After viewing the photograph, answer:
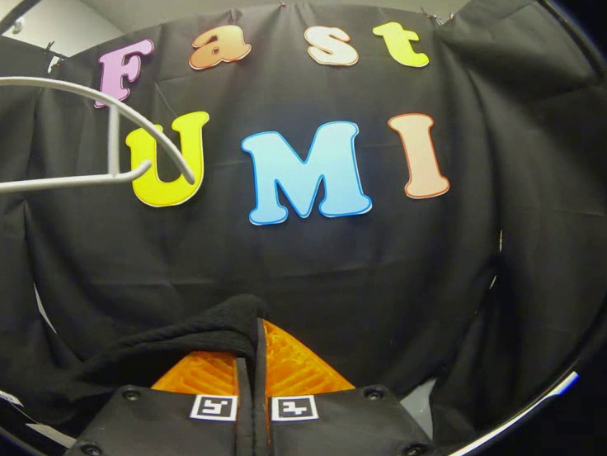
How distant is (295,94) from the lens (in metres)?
0.696

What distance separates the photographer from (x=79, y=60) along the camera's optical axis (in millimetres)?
620

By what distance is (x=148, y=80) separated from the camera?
674 mm

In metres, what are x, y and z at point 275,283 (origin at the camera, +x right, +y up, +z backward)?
(-0.072, -0.170, -0.692)

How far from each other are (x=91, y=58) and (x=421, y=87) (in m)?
1.356

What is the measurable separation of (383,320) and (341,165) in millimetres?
516

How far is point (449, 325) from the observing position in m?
0.787

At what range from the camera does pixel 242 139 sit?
0.691 metres

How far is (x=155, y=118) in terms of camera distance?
2.223ft

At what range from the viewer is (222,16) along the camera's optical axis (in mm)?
681

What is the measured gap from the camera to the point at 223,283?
0.682 m

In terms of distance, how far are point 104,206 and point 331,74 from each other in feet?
2.834

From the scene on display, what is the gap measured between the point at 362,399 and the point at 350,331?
0.716m

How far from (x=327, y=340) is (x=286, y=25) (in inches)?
47.38

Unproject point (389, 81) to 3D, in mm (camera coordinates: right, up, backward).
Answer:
(305, 518, -701)

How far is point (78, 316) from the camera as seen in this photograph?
614 mm

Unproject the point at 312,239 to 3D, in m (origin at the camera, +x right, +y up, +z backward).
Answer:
(0.026, -0.034, -0.696)

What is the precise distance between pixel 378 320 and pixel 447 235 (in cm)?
34.8
